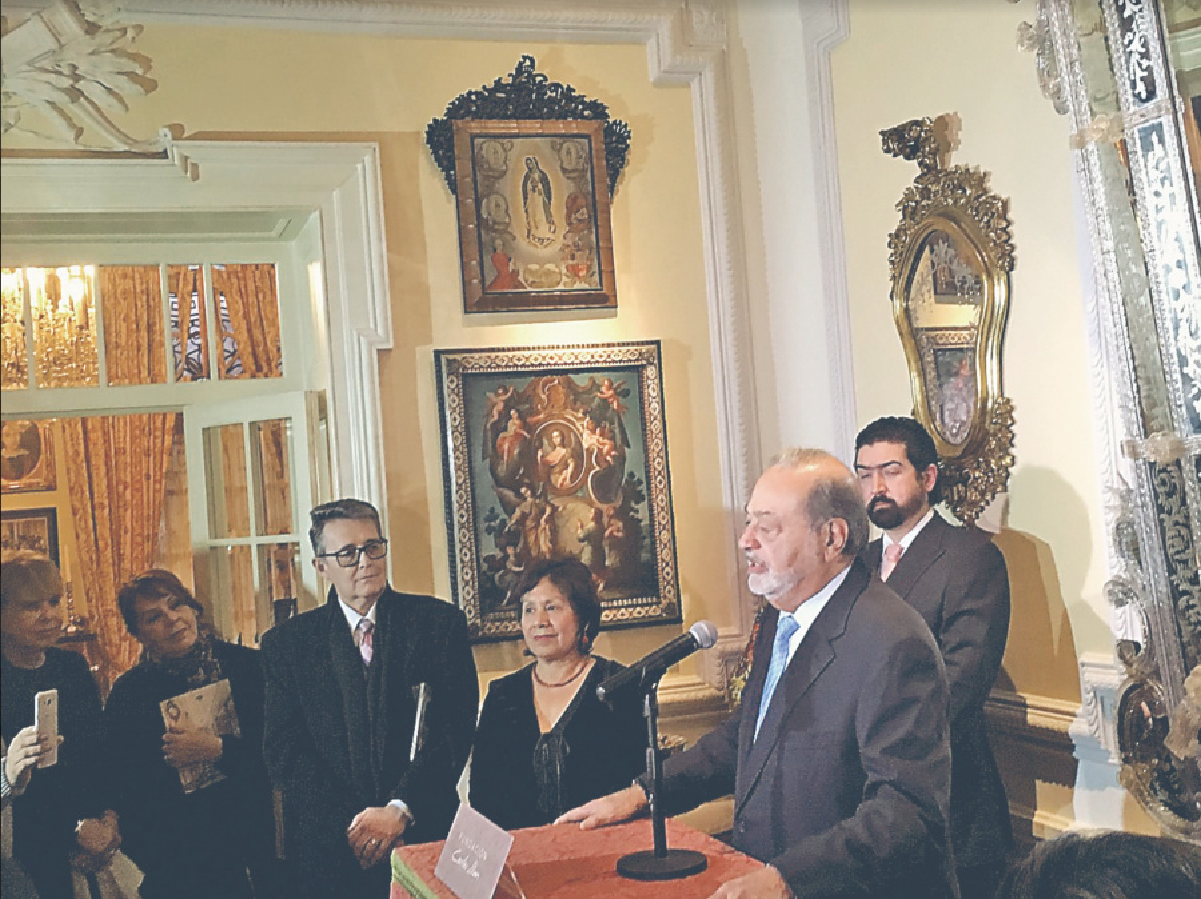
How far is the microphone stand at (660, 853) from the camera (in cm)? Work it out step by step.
Edge pixels: (646, 686), (699, 873)
Physical span across the line of sight ≈ 34.8 cm
Apparent span = sqrt((699 - 646)^2 + (873 - 686)^2) = 194 px
Focal length ≈ 1350 px
Depth = focal length * physical span / apparent span = 1350 * 34.8 / 194 = 242.2 cm
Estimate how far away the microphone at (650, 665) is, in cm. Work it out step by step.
Edge pixels: (600, 699), (715, 626)
Physical span across the line of sight ≈ 25.5 cm
Apparent span = sqrt((715 - 600)^2 + (699 - 626)^2) = 136 px
Depth = focal length * physical span / apparent span = 1350 * 25.5 / 136 = 253.1 cm
